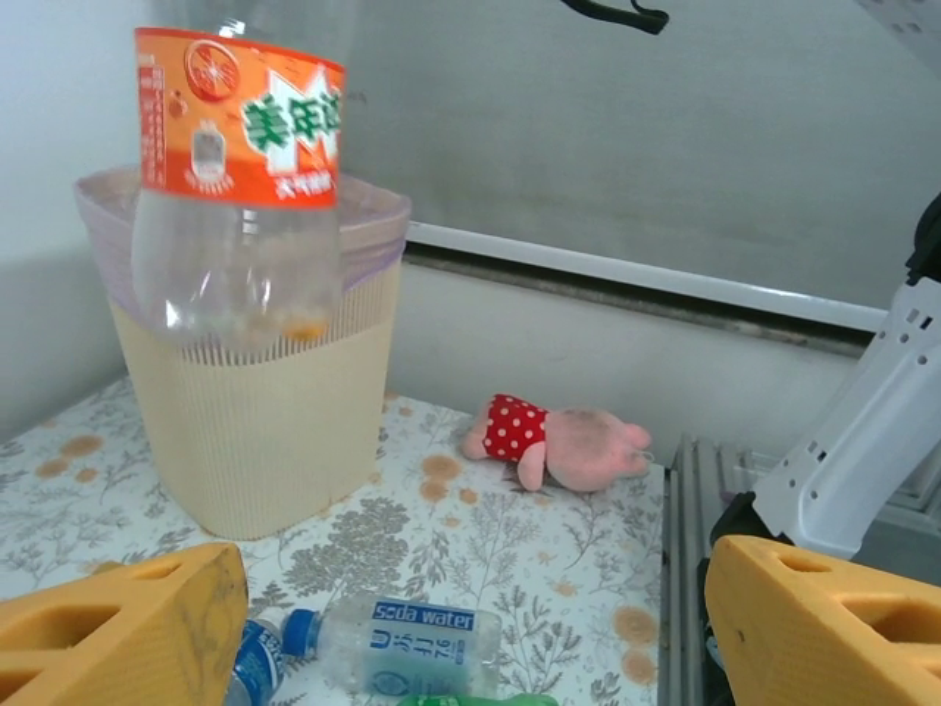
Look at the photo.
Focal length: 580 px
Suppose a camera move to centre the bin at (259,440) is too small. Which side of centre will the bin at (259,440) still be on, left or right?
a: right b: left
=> b: left
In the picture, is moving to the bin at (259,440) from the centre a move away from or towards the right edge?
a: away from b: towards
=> a: away from
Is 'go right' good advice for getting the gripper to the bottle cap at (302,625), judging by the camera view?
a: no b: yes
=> a: no
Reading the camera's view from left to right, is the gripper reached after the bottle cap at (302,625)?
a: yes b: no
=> a: yes
